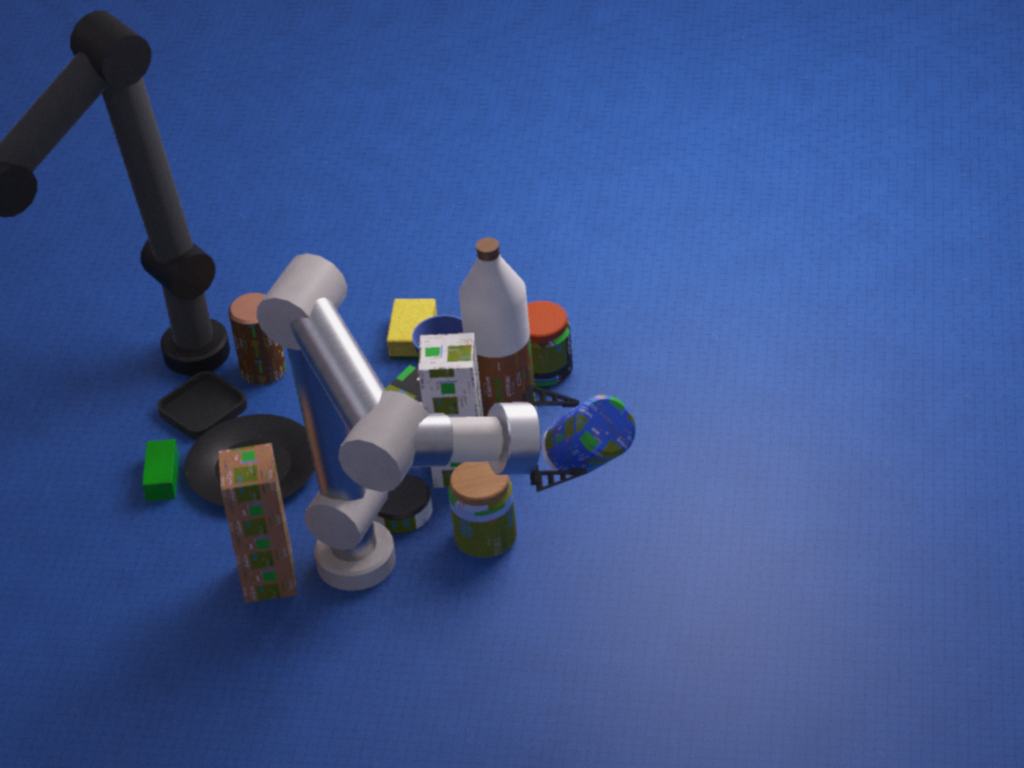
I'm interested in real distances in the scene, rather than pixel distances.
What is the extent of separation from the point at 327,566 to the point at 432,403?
251 millimetres

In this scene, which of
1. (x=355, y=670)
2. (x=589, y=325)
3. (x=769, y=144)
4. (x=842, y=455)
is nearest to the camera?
(x=355, y=670)

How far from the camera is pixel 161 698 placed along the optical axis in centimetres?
300.3

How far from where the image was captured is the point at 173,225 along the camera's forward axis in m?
3.289

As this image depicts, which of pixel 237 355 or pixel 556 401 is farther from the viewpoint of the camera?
pixel 237 355

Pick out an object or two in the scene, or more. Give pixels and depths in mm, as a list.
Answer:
- sponge (405, 326): 3437 mm
- jar (482, 510): 3077 mm

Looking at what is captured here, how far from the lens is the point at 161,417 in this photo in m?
3.385

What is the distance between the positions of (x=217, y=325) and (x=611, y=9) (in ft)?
3.269

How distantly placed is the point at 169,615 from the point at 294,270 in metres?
0.538

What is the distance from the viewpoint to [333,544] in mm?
3072

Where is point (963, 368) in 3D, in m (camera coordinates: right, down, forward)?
(0.624, -0.021, 3.343)

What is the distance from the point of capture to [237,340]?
3.375 meters

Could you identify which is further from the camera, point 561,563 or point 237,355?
point 237,355

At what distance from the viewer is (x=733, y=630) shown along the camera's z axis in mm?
3018

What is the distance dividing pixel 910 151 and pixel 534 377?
0.763 m

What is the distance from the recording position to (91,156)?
3.861 meters

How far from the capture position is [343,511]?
9.916 ft

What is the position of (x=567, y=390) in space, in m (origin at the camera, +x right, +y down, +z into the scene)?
(0.077, 0.009, 3.369)
